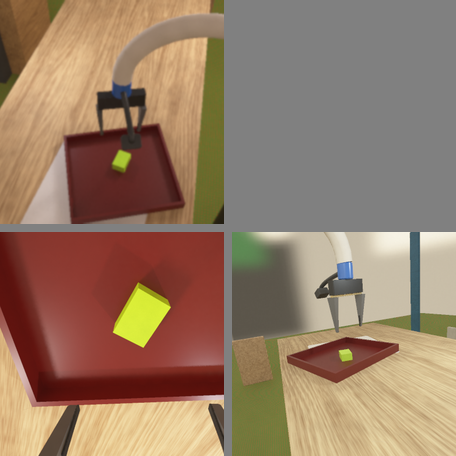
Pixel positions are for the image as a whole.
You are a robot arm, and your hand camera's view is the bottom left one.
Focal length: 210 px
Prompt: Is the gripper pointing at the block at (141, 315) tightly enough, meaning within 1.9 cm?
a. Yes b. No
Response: b.

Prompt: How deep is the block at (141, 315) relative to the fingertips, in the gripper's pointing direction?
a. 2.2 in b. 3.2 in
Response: b.

